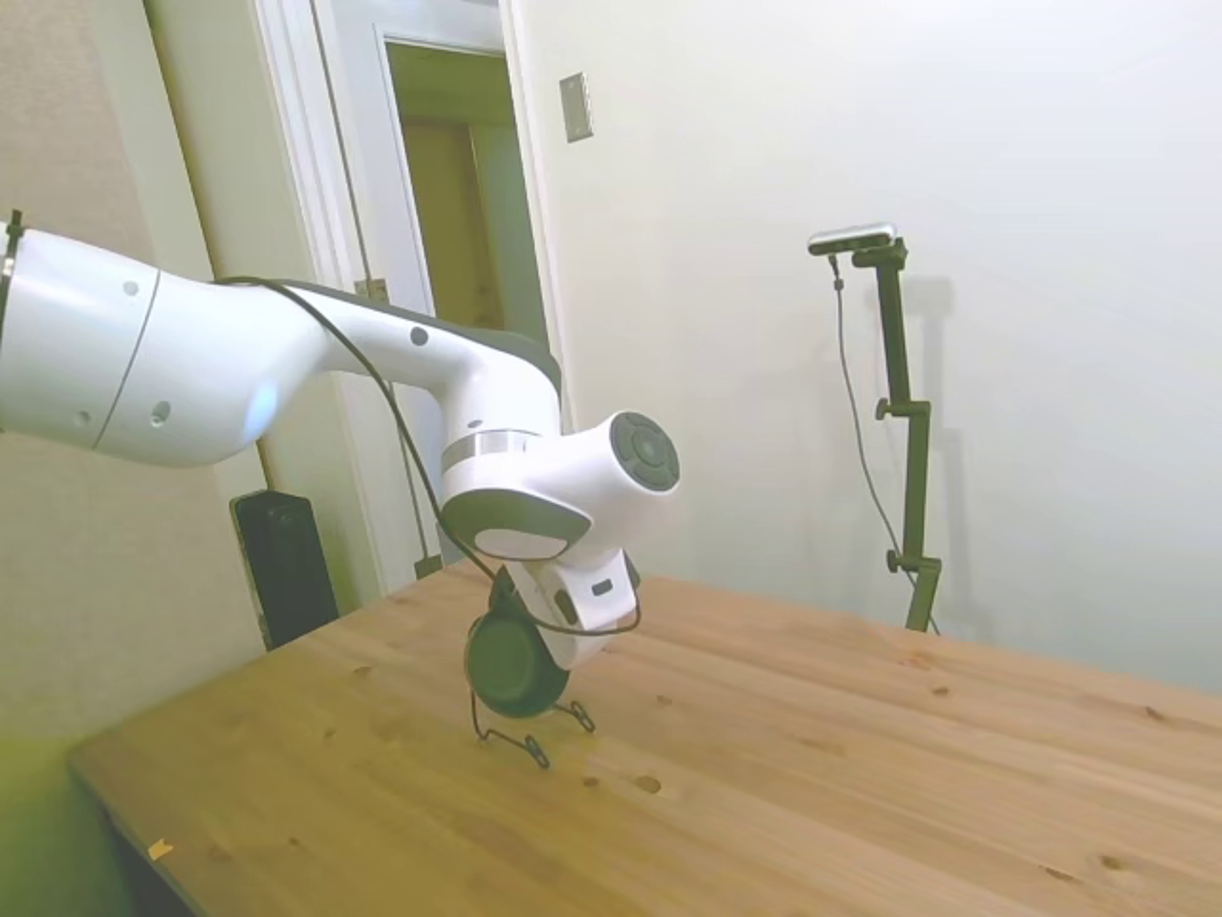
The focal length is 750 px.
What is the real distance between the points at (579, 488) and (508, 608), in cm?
28.0
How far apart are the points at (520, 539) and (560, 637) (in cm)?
17.8
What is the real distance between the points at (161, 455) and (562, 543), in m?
0.267
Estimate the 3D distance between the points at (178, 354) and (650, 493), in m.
0.310
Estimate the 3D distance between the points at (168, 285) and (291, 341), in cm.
7.0
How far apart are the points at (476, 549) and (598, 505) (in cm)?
9.8
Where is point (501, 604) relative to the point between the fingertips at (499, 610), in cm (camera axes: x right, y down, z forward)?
0.7, -1.2, -3.2
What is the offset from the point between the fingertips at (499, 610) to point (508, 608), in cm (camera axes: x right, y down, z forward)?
1.6, -1.1, -4.3
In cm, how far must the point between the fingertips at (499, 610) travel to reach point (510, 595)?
6.3
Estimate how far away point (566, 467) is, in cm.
54.3
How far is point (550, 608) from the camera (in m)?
0.698
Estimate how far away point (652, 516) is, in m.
0.578
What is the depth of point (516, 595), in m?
0.758
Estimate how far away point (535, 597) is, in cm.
71.4
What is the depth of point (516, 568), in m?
0.729
